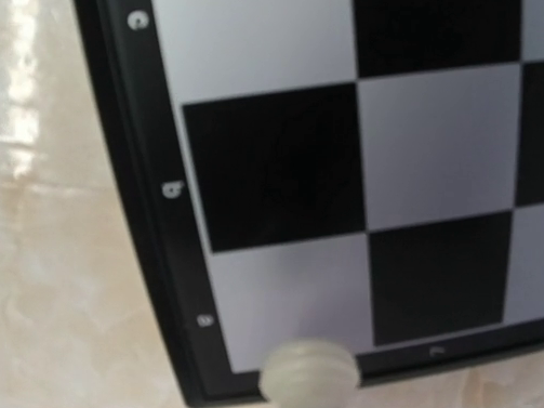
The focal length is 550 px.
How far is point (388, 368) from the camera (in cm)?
12.7
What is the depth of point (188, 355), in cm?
11.9
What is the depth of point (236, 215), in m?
0.105
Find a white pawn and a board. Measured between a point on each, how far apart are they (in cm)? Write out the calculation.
White pawn: pixel (309, 378), depth ≈ 9.5 cm
Board: pixel (388, 107), depth ≈ 10.0 cm
Offset in the image plane ≈ 5.1 cm
Depth offset = 10.0 - 9.5 = 0.5 cm
Distance = √(offset in the image plane² + depth offset²) = √(5.1² + 0.5²) = 5.1 cm
